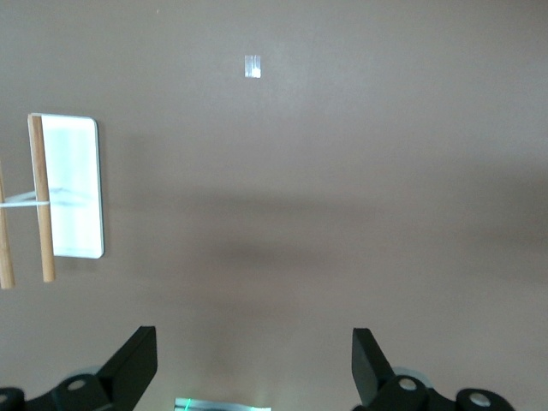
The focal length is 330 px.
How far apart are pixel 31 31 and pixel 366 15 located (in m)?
0.506

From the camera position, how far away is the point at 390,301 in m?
0.609

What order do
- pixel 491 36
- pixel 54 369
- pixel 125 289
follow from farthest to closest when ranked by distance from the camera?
pixel 54 369
pixel 125 289
pixel 491 36

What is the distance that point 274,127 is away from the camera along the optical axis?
1.751 ft

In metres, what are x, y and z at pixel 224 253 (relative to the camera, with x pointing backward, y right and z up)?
(-0.586, -0.092, -0.079)

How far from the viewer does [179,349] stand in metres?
0.634

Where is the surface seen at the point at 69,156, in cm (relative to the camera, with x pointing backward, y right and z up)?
(-53.8, -33.8, 8.7)

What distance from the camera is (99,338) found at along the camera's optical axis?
62.9cm

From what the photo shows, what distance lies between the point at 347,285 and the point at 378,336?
0.124m

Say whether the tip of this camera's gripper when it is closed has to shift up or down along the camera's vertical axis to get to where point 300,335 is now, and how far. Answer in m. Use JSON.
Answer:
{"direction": "down", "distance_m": 0.176}

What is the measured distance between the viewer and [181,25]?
497mm

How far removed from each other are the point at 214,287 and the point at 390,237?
12.85 inches

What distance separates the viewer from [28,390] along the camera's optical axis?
65.7cm

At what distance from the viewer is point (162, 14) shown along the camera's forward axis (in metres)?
0.493

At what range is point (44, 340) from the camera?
63.0 centimetres

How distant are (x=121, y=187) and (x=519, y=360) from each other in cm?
80.8

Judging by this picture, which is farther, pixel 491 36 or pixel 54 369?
pixel 54 369

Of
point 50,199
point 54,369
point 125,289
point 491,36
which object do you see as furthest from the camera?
point 54,369

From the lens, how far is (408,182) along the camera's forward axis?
1.821 ft

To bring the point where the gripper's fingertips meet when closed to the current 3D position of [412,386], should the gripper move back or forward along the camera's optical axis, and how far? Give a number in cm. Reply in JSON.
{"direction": "back", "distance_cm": 6.2}

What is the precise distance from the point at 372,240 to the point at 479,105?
0.902 ft

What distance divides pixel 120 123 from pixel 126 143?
1.26 inches

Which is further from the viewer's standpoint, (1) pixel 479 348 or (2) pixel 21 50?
(1) pixel 479 348

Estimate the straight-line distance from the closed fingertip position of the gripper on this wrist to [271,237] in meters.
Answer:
0.415

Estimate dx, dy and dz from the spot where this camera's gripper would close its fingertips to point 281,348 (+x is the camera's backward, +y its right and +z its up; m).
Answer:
(-0.468, 0.019, -0.203)

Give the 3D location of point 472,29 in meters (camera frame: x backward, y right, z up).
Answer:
(-0.498, 0.296, 0.272)

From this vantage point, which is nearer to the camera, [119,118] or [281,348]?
[119,118]
